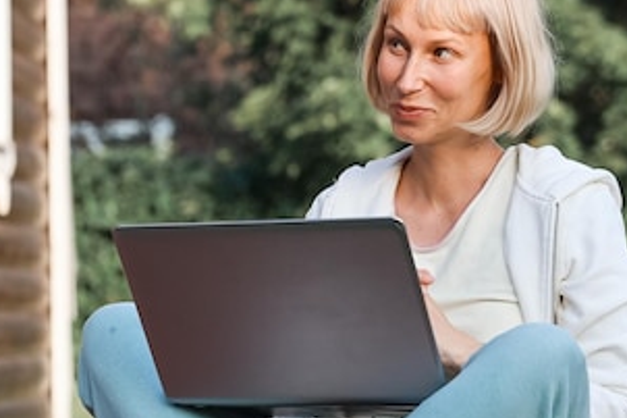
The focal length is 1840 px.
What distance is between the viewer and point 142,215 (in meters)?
11.6

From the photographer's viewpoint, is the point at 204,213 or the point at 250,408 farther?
the point at 204,213

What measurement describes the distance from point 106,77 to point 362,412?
13605 mm

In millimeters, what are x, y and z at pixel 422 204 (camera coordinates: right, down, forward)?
(143, -5, 2415)

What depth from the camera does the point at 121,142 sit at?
15.8 m

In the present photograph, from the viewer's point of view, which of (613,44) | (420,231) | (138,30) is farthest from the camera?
(138,30)

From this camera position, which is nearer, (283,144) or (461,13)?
(461,13)

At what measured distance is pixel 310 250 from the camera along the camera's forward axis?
6.44 feet

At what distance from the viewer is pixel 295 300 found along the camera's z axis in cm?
200

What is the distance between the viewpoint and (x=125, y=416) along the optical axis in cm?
215

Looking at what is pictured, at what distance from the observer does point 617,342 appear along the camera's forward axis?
215 centimetres

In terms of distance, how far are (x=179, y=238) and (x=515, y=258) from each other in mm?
450

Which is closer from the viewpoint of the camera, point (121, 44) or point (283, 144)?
point (283, 144)

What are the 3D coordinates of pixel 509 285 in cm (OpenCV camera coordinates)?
(24, 9, 225)

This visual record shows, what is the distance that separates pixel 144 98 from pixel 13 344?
8.86 metres

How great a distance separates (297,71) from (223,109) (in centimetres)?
202

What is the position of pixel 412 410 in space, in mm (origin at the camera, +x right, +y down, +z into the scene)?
(114, 232, 2116)

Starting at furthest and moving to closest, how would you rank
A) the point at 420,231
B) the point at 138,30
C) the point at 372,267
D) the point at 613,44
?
the point at 138,30, the point at 613,44, the point at 420,231, the point at 372,267

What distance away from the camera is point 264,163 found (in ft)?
38.8

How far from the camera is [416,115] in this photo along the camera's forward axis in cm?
229

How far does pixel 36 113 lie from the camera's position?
6795 millimetres

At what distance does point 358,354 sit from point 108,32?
13973mm

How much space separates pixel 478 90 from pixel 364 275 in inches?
17.0
